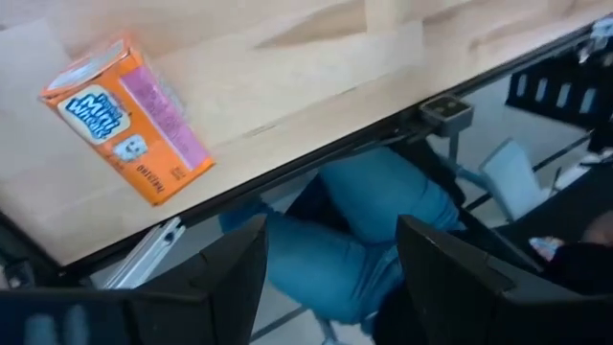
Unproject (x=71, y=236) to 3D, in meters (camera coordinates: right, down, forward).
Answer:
(-0.219, 0.056, 0.284)

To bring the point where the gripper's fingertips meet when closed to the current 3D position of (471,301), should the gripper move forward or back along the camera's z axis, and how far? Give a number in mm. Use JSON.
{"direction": "back", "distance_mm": 44}

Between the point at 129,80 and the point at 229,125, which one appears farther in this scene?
the point at 229,125

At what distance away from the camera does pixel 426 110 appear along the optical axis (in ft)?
1.194

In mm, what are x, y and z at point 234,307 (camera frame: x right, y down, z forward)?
(-17, 31, 71)

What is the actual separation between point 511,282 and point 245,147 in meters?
0.279

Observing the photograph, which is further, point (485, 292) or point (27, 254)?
point (27, 254)

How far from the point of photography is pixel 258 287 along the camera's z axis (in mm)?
90

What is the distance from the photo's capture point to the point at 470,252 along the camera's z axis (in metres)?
0.076

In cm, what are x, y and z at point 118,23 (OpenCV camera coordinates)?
(-13.9, -11.1, 22.5)

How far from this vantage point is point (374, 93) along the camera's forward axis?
35.1cm

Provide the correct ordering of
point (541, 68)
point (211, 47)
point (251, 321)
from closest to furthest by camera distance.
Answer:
point (251, 321) < point (211, 47) < point (541, 68)

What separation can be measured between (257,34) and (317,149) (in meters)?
0.138

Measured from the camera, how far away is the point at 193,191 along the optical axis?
1.032 ft

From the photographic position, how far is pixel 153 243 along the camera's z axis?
302 mm

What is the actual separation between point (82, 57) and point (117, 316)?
0.848 ft

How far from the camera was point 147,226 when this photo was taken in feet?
1.023

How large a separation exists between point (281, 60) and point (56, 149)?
201 mm

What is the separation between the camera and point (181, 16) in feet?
0.783

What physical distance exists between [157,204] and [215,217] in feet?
0.591

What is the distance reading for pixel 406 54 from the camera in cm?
34.3

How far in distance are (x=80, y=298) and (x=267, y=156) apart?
0.299m

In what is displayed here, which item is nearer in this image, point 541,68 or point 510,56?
point 510,56

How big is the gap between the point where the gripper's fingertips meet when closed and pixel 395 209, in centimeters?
46.6

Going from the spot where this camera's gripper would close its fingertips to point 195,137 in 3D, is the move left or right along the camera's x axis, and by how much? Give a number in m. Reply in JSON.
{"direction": "left", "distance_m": 0.071}

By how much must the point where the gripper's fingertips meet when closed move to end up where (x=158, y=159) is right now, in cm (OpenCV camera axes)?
(-8.6, -2.7, 4.6)

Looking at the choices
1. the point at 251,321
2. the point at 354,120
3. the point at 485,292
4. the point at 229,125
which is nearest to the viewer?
the point at 485,292
